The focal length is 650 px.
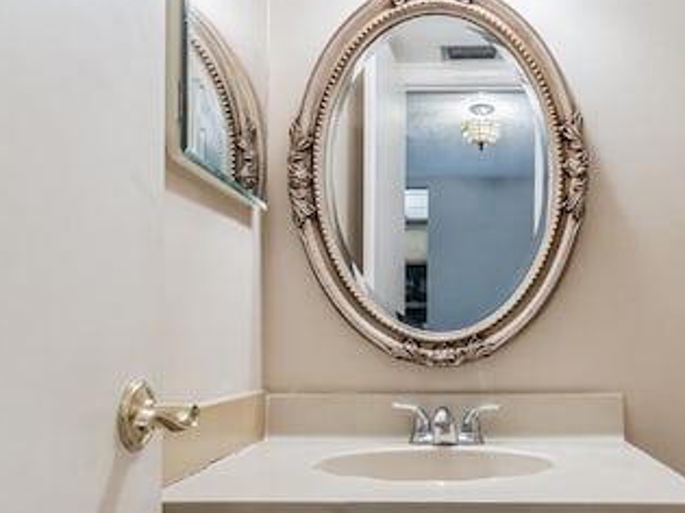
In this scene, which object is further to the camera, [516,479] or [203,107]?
[203,107]

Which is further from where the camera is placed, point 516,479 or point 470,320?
point 470,320

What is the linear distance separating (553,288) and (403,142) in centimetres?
44

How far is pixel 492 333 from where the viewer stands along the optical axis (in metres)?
1.33

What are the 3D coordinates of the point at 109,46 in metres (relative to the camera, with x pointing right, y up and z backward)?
(-0.18, 0.16, -0.58)

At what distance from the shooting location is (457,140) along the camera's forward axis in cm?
140

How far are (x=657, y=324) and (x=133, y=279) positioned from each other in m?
1.07

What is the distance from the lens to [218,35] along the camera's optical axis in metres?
1.19

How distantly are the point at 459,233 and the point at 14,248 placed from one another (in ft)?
3.36

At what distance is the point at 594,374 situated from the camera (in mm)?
1283

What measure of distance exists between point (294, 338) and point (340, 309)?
4.7 inches

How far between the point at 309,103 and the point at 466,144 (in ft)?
1.12

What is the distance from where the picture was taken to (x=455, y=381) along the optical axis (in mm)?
1346

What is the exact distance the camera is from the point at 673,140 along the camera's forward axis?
1311 millimetres

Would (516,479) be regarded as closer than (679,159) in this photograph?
Yes

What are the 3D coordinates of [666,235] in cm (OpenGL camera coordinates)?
(68, 5, -129)

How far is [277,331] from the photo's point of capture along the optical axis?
1438mm

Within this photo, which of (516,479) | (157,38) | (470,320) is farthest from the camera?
(470,320)

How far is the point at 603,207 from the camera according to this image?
132cm

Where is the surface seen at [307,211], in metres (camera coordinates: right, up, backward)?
(-0.06, 0.09, -1.43)

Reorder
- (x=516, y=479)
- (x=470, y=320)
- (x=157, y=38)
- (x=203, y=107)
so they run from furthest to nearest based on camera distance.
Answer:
(x=470, y=320) → (x=203, y=107) → (x=516, y=479) → (x=157, y=38)

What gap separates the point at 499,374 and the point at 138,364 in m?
0.89

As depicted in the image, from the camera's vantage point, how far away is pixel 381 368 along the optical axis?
54.6 inches
